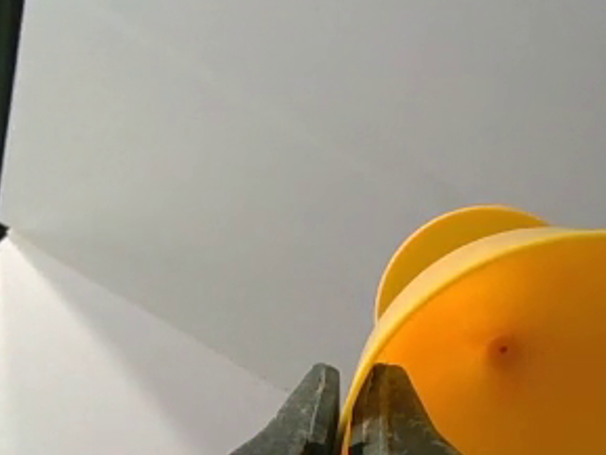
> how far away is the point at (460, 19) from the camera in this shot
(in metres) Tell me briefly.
The point at (460, 19) is at a depth of 0.739 metres.
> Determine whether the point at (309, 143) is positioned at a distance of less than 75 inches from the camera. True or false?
true
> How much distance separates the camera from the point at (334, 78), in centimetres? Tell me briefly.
The camera sees the point at (334, 78) at a depth of 83.2 centimetres.
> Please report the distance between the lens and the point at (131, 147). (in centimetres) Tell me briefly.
From the lens, the point at (131, 147) is about 100.4 centimetres away.
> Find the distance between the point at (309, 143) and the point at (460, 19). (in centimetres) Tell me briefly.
The straight-line distance between the point at (309, 143) and the point at (460, 19) is 22.4 centimetres.
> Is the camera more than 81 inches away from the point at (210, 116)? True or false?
false
